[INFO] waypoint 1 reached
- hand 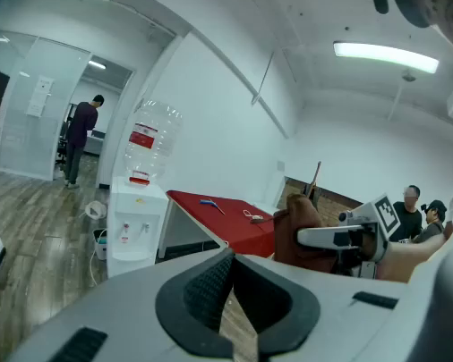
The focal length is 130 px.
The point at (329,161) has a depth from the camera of 1.99 m.
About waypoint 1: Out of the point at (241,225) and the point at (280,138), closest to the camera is the point at (241,225).
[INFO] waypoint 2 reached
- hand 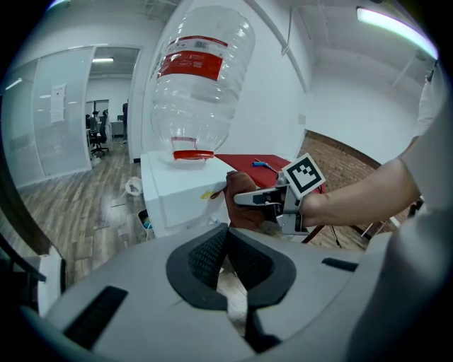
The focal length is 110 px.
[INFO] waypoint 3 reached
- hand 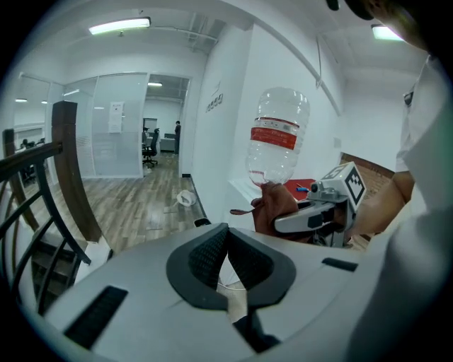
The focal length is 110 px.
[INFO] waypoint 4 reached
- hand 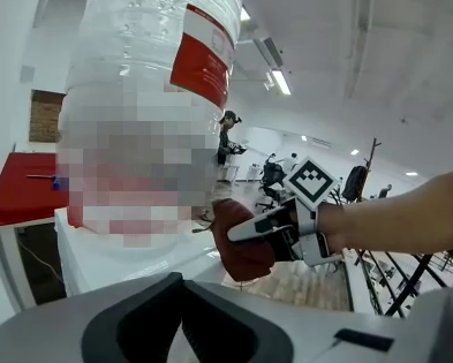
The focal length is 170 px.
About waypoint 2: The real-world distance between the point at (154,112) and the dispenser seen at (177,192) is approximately 0.21 m.
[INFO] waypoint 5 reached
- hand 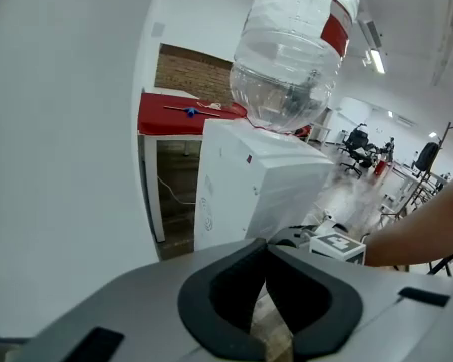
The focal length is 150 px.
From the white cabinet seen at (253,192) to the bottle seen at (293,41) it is 0.27 m.
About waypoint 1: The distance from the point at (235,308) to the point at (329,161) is 2.50 m.
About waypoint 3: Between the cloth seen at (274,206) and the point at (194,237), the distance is 0.13 m.
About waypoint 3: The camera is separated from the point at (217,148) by 0.97 m.
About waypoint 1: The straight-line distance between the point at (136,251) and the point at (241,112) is 1.64 m.
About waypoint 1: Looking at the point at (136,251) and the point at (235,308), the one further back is the point at (235,308).
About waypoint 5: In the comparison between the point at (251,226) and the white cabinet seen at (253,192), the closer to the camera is the white cabinet seen at (253,192).
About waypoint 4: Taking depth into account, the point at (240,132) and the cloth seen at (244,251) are 5.38 m apart.
